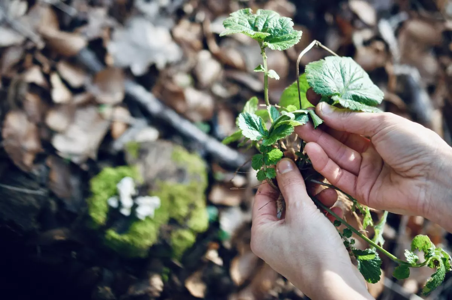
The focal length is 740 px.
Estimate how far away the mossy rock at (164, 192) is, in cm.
74.3
